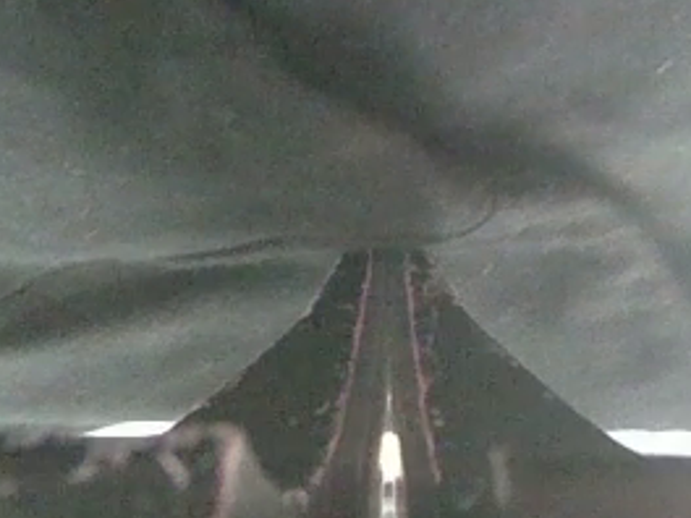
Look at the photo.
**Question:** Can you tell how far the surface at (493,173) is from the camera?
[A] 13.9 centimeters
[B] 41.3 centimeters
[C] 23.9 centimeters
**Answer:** A

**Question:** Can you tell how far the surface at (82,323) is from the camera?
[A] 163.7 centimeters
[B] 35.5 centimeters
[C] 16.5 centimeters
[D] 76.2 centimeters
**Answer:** C

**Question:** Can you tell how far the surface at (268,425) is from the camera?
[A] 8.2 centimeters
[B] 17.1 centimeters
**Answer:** A

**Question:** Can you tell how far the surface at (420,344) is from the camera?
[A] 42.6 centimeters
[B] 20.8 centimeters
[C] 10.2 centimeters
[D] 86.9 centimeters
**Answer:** C

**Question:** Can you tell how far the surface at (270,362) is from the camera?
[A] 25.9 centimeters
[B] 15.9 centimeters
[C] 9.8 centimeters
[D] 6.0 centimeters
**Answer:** C

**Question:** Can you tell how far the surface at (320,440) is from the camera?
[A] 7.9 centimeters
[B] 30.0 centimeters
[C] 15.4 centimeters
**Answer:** A

